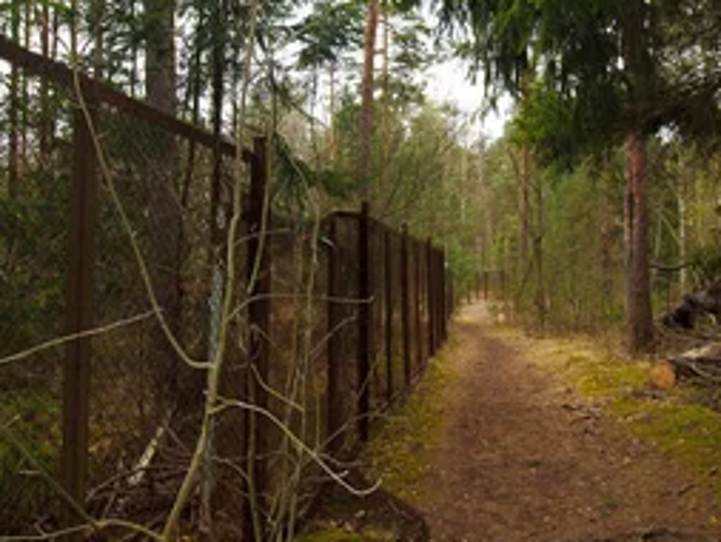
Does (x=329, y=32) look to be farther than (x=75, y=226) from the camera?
Yes

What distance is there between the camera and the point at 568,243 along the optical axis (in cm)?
1898

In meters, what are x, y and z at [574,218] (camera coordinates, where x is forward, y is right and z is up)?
(18.80, 5.37, 1.34)

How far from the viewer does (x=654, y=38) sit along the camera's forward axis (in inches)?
141

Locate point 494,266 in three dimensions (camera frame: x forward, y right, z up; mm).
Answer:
(38465, 6873, 272)

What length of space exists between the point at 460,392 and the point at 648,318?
9.71ft

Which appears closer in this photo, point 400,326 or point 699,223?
point 400,326

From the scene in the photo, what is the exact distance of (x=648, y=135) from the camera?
4310 millimetres

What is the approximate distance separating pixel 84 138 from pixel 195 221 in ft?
3.86

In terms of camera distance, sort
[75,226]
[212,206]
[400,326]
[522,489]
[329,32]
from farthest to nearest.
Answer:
[400,326]
[329,32]
[522,489]
[212,206]
[75,226]

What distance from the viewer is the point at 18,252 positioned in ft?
8.54

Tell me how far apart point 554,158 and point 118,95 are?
2.79 meters

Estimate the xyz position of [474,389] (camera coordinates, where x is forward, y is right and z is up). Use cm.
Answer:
(990, 150, -151)

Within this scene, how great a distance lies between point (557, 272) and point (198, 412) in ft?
55.7

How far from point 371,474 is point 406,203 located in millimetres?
3913

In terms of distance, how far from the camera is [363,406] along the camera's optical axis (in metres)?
6.27

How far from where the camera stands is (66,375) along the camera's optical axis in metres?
2.28

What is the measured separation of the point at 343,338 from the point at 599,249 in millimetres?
12777

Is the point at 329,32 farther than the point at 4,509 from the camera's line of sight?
Yes

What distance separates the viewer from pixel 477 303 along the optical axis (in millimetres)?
41786

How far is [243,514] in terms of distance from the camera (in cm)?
383

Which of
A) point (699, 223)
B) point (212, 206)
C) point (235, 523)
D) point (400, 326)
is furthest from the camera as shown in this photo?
point (699, 223)

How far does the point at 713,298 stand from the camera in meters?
9.24
